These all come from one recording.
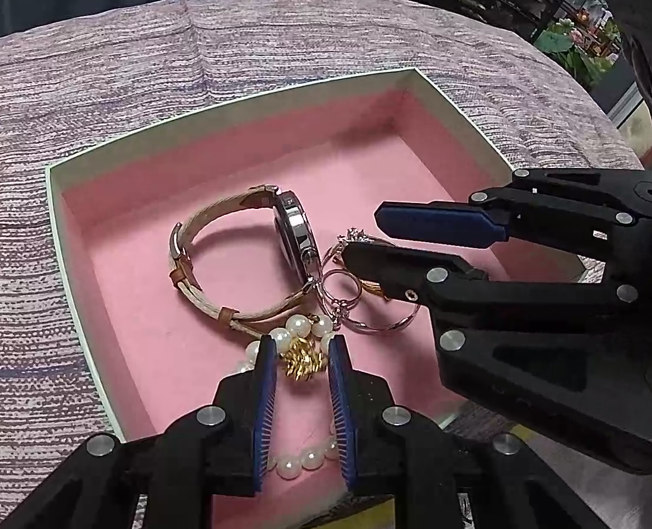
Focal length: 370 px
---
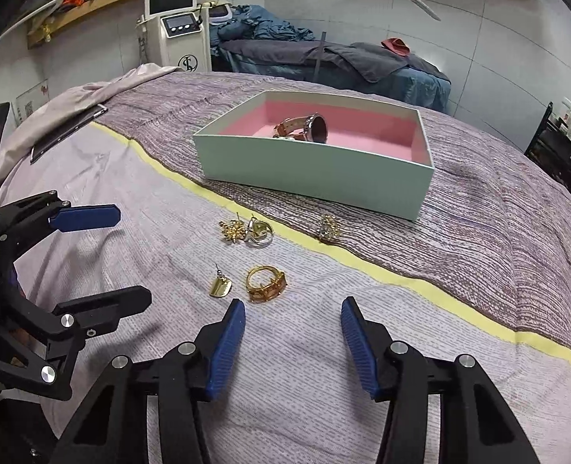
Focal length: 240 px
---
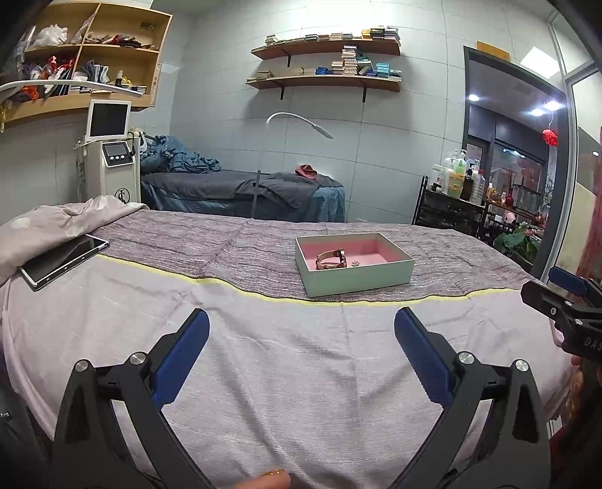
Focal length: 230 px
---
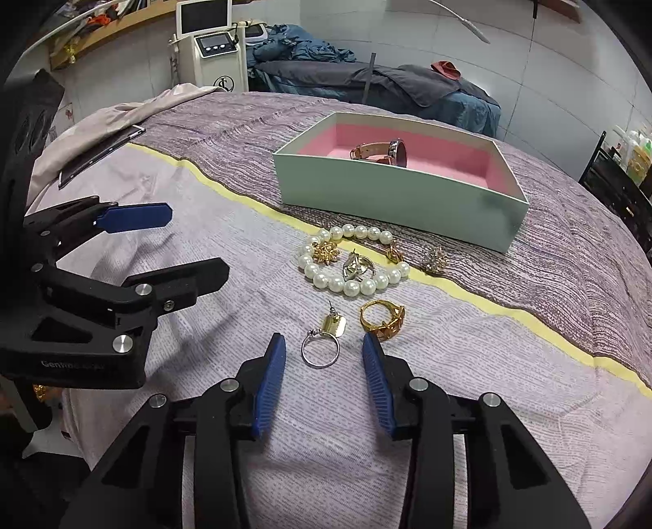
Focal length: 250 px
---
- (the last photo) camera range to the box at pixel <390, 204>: 17.5 cm
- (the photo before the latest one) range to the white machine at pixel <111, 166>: 97.3 cm
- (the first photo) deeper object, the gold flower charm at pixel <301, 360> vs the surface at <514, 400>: The gold flower charm at pixel <301, 360>
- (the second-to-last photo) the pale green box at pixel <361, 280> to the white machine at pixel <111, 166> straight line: 145.7 cm
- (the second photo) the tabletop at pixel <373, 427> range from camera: 7.5 cm
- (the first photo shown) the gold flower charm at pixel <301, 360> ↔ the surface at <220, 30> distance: 25.6 cm
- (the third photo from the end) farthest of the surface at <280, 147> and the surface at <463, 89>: The surface at <463, 89>
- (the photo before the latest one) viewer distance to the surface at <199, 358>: 21.3 cm
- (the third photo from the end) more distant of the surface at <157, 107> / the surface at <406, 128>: The surface at <157, 107>
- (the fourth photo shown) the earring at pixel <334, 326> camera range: 13.1 cm
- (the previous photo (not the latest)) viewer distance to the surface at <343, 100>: 144.6 cm
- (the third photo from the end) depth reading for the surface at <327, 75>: 77.3 cm
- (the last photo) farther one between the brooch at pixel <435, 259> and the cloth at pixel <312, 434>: The brooch
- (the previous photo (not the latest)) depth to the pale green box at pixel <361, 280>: 37.3 cm
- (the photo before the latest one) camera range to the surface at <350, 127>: 149.1 cm
